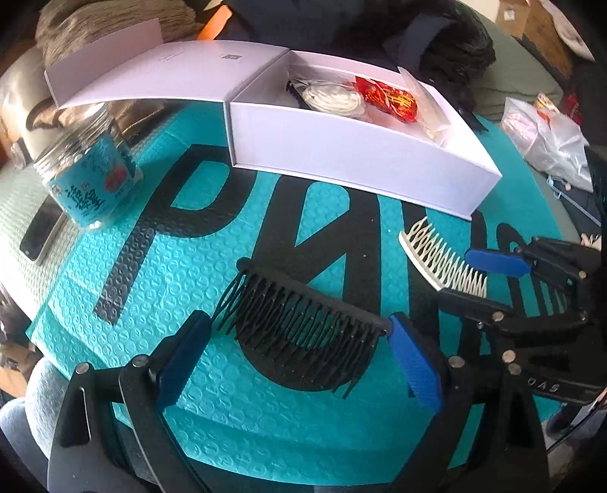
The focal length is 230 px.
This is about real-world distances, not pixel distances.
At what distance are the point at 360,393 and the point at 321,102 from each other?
0.243m

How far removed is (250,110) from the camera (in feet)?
0.451

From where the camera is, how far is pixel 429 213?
0.179m

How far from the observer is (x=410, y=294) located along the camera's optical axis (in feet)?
0.453

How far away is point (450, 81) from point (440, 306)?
422 mm

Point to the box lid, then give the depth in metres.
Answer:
(164, 72), 0.151 metres

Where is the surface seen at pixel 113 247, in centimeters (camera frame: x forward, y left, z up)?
(13.1, 13.6, -0.3)

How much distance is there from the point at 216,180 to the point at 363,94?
0.758ft

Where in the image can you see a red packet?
(386, 96)

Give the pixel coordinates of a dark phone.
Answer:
(39, 235)

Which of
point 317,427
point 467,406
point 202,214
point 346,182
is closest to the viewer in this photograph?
point 467,406

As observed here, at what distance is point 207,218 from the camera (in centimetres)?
15.2

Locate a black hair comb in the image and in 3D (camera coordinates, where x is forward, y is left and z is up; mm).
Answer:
[303,323], at (120, -2, -42)

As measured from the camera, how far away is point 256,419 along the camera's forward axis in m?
0.088

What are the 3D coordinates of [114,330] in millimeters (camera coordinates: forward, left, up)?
(100, 112, -52)

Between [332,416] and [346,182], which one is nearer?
[332,416]

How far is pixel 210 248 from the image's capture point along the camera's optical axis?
0.459ft

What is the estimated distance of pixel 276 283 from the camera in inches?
4.91

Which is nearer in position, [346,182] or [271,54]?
[346,182]

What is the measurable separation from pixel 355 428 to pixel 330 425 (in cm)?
1.4

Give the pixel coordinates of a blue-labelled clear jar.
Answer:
[91, 175]

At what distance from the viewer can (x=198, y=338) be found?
9.4cm

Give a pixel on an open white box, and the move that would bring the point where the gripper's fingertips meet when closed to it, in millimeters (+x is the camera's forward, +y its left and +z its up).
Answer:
(364,151), offset (22, -46, 100)
